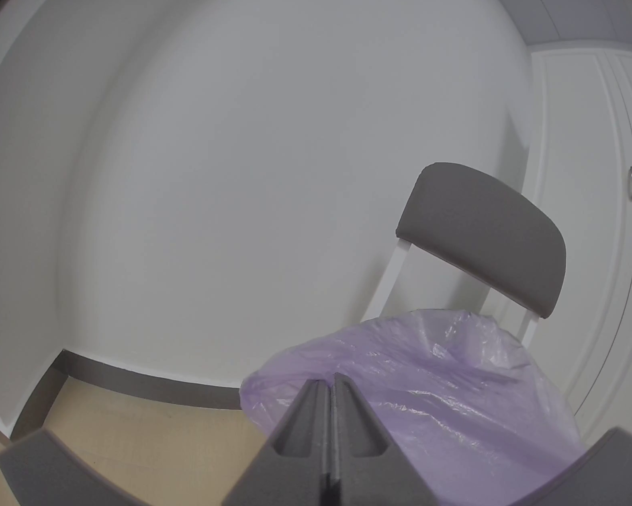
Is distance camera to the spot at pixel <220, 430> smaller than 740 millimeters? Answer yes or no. yes
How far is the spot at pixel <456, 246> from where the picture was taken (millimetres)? about 316 millimeters
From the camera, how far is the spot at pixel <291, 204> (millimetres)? about 451 millimeters
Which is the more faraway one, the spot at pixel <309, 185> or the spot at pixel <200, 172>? the spot at pixel <309, 185>
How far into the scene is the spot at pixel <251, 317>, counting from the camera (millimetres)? about 468 millimeters
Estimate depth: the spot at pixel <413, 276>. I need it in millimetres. about 645 millimeters
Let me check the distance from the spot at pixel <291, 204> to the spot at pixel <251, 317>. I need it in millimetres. about 273 millimeters
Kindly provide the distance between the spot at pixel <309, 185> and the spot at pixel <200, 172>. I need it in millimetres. about 227 millimeters
